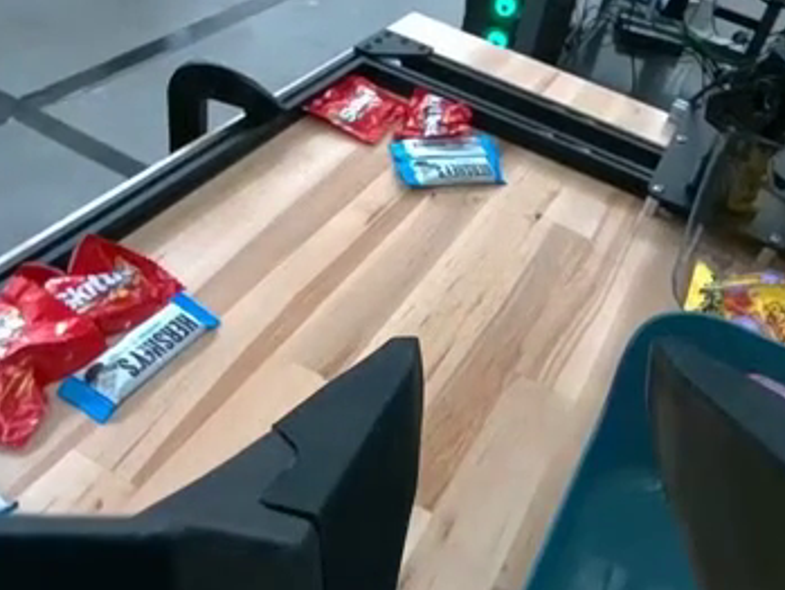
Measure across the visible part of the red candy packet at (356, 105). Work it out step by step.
Real size ≈ 7.1 cm
Edges: (327, 90), (392, 125)
Apparent size = √((392 - 327)² + (125 - 90)²) = 74 px
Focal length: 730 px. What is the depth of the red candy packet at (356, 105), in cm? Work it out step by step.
Distance from the camera = focal length × real size / apparent size = 730 × 7.1 / 74 = 70.0 cm
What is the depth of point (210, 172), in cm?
56.3
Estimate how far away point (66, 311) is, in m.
0.414
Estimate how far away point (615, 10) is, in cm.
274.7
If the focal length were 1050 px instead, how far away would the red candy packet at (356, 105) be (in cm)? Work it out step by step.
Distance from the camera = focal length × real size / apparent size = 1050 × 7.1 / 74 = 100.7 cm
